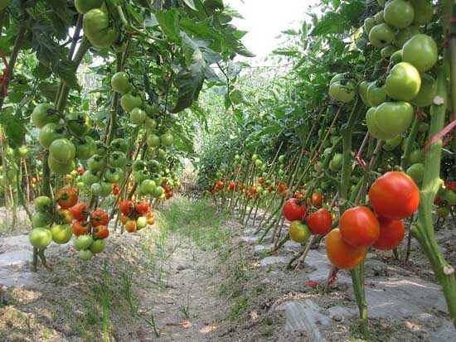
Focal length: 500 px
The camera sees the red tomato at (395,195) at a depth of 0.75 m.
Relative to the camera, the tomato cluster at (371,223) sits at a depth of 0.79 m.
Looking at the spot at (442,271) and the spot at (345,89), the one further back is the spot at (345,89).
The camera is separated from the green tomato at (394,118) by 0.75 m.
The estimated distance from the green tomato at (394,118) to the red tomato at (395,195) is 0.12 m.
The depth of the spot at (403,189) is 0.74 m.
